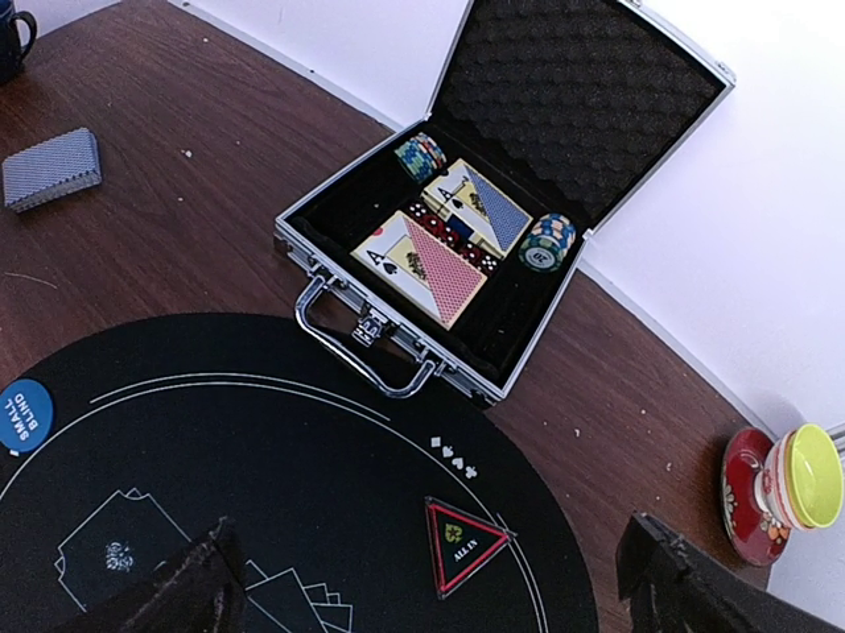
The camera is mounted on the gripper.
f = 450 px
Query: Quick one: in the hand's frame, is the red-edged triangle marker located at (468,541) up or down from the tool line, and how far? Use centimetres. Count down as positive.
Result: +16.1
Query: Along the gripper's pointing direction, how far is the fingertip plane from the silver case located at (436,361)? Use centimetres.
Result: 20.1
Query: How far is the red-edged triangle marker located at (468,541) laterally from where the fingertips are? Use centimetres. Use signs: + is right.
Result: +2.4
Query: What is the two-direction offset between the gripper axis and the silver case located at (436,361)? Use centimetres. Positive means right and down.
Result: [+0.3, +6.5]
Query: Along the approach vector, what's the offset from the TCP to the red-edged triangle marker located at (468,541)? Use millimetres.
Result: 125
